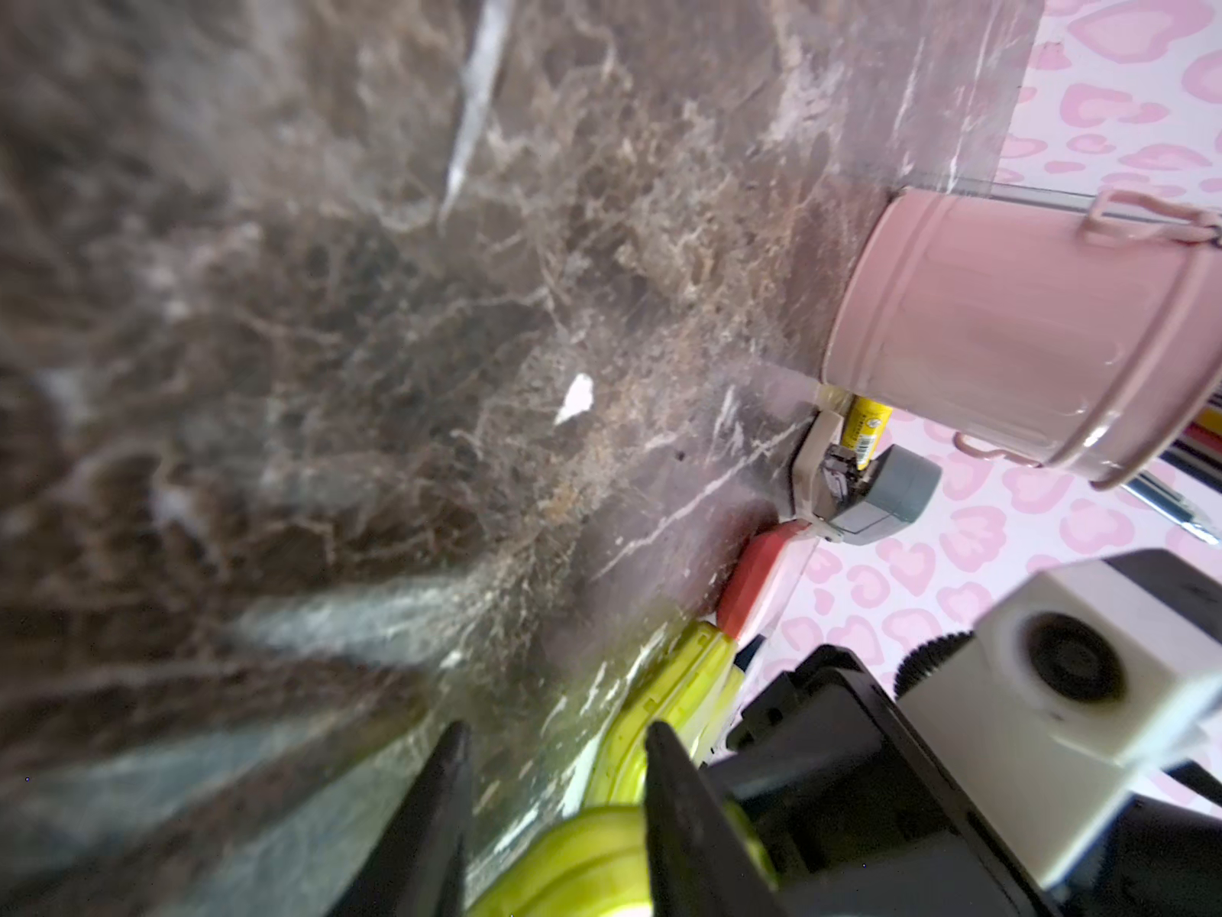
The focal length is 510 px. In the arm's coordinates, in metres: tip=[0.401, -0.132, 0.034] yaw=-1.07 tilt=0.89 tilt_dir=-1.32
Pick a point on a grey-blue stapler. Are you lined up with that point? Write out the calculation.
Grey-blue stapler: pixel (866, 492)
Going straight down, the gripper lands at: (476, 671)
Offset right in the picture ≈ 0.237 m
Offset up in the picture ≈ -0.090 m (measured parallel to the ground, though from here the point appears above the landing spot)
Picture right, in the arm's axes = (cos(yaw), sin(yaw)) = (cos(-1.07), sin(-1.07)) = (0.480, -0.877)
Picture up, in the arm's axes = (-sin(yaw), cos(yaw)) = (0.877, 0.480)
Move = offset right · picture right + offset up · picture up = 0.237 · (0.480, -0.877) + (-0.090) · (0.877, 0.480) = (0.035, -0.251) m
Goal = tip + move = (0.401, -0.132) + (0.035, -0.251) = (0.436, -0.383) m
Distance to move = √(0.035² + (-0.251)²) = 0.253 m
Lined up (within 0.02 m)? 0.253 ≥ 0.02, so no
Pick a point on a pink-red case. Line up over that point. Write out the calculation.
Pink-red case: pixel (754, 580)
Going straight down, the gripper lands at: (476, 671)
Offset right in the picture ≈ 0.169 m
Offset up in the picture ≈ -0.118 m (measured parallel to the ground, though from here the point appears above the landing spot)
Picture right, in the arm's axes = (cos(yaw), sin(yaw)) = (cos(-1.07), sin(-1.07)) = (0.480, -0.877)
Picture up, in the arm's axes = (-sin(yaw), cos(yaw)) = (0.877, 0.480)
Move = offset right · picture right + offset up · picture up = 0.169 · (0.480, -0.877) + (-0.118) · (0.877, 0.480) = (-0.022, -0.205) m
Goal = tip + move = (0.401, -0.132) + (-0.022, -0.205) = (0.379, -0.337) m
Distance to move = √((-0.022)² + (-0.205)²) = 0.206 m
Lined up to begin with (within 0.02 m)? 0.206 ≥ 0.02, so no
